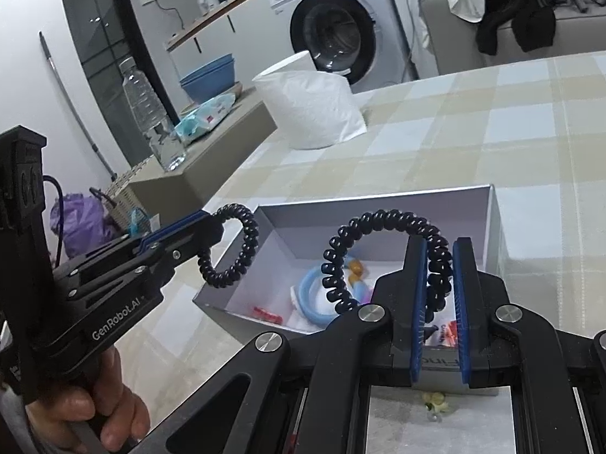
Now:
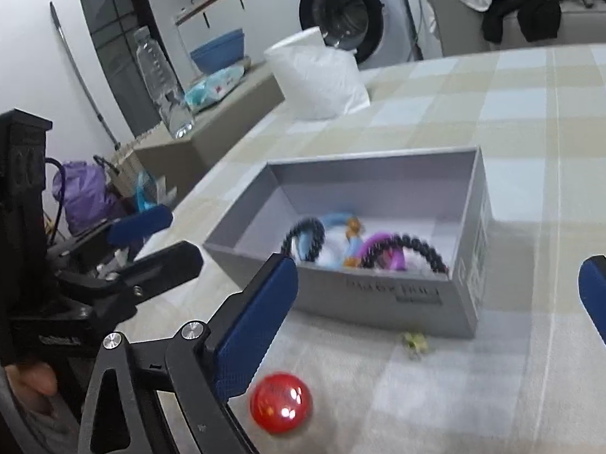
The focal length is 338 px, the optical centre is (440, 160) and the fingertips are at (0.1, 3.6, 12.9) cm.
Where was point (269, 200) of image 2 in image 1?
[263, 246]
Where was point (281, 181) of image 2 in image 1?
[275, 224]
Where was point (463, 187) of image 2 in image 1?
[479, 229]
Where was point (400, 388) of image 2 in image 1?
[420, 451]
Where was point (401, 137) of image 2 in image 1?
[402, 166]
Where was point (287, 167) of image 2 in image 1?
[280, 209]
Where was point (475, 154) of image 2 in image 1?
[488, 192]
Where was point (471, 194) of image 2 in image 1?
[489, 237]
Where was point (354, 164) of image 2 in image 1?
[354, 204]
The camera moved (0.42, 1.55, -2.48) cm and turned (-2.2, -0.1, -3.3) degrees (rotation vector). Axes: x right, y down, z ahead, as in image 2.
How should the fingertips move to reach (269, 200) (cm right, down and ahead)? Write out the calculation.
In image 1: (263, 246)
Lens distortion: too large to triangulate
Estimated depth ≈ 26.0 cm
Right of the camera ≈ -14.6 cm
Down from the camera ≈ 3.4 cm
From the fingertips = (right, down, depth) − fingertips = (-14.6, 3.4, 26.0) − (0.1, 3.6, 12.9) = (-14.7, -0.2, 13.1) cm
If I closed now, would that point be between the fingertips? no
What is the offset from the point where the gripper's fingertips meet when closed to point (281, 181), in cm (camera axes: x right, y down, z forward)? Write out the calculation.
In image 1: (275, 224)
Lens distortion: too large to triangulate
Estimated depth ≈ 26.7 cm
Right of the camera ≈ -13.7 cm
Down from the camera ≈ 1.8 cm
From the fingertips = (right, down, depth) − fingertips = (-13.7, 1.8, 26.7) − (0.1, 3.6, 12.9) = (-13.8, -1.8, 13.8) cm
If I closed now, would that point be between the fingertips? no
